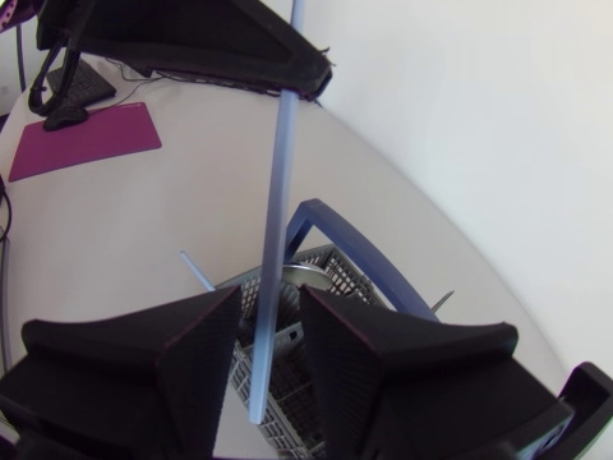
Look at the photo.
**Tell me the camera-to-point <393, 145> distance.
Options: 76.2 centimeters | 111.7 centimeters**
76.2 centimeters

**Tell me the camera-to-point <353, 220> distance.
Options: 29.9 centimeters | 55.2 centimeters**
55.2 centimeters

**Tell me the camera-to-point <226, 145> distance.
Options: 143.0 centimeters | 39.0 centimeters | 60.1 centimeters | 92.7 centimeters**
60.1 centimeters

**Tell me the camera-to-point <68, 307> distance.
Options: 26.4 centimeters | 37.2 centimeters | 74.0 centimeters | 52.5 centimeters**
26.4 centimeters

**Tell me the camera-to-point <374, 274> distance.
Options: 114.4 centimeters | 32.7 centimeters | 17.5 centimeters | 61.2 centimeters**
17.5 centimeters

